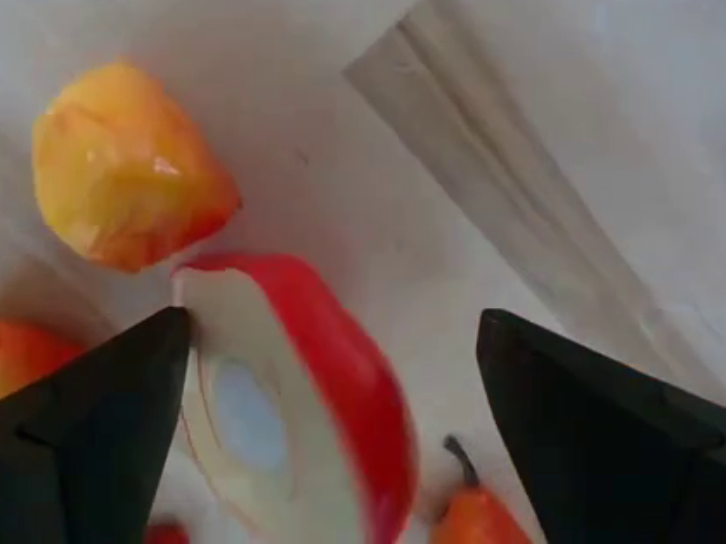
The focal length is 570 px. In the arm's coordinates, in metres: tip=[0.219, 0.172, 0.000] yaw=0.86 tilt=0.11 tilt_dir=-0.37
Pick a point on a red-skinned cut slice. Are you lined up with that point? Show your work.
Red-skinned cut slice: pixel (298, 406)
Going straight down, the gripper lands at: (337, 331)
Error right in the picture ≈ -0.009 m
Error up in the picture ≈ -0.001 m
Picture right, in the arm's axes = (cos(yaw), sin(yaw)) = (cos(0.86), sin(0.86)) = (0.652, 0.758)
Picture up, in the arm's axes = (-sin(yaw), cos(yaw)) = (-0.758, 0.652)
Move = error right · picture right + error up · picture up = -0.009 · (0.652, 0.758) + (-0.001) · (-0.758, 0.652) = (-0.005, -0.007) m
New position = tip + move = (0.219, 0.172) + (-0.005, -0.007) = (0.214, 0.165) m
Length of the move = √((-0.005)² + (-0.007)²) = 0.009 m
Lined up (within 0.02 m)? 0.009 < 0.02, so yes
